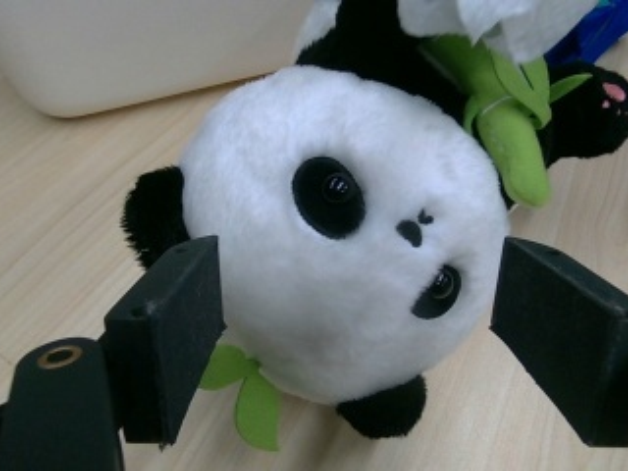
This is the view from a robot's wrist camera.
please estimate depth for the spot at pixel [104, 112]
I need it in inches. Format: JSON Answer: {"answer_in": 12.2}
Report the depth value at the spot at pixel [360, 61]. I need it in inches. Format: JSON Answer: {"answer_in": 5.9}
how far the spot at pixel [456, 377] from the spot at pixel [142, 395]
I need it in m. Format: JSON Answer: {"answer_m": 0.173}
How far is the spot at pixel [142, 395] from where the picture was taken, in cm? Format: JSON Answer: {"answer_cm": 7.2}
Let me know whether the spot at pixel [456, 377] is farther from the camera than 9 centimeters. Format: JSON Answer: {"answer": true}
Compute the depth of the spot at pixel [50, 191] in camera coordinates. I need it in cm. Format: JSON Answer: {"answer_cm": 27.1}
